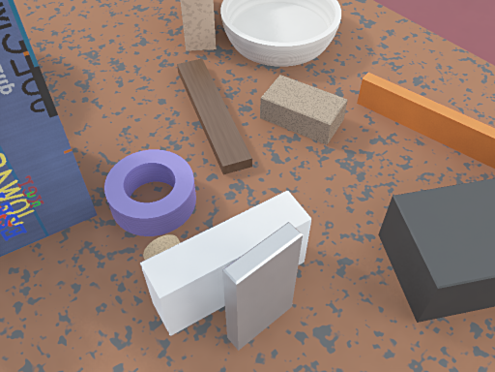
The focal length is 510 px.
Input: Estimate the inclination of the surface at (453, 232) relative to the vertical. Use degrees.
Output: 90
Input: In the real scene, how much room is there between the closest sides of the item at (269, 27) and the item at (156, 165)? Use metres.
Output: 0.123
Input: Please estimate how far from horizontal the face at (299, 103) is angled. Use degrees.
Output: 0
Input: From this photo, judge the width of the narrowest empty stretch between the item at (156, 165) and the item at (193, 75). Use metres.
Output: 0.022
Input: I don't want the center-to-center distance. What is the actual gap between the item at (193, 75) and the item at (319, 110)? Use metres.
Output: 0.022
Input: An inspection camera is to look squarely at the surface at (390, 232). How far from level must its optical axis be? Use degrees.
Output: 0
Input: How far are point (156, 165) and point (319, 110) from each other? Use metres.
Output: 0.118
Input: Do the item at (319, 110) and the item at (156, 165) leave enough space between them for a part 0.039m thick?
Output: Yes
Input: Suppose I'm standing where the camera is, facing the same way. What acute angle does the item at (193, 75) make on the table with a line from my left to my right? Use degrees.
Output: 70
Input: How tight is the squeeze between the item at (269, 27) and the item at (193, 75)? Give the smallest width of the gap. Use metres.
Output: 0.029
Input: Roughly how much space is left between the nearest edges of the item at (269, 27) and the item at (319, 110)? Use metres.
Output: 0.028
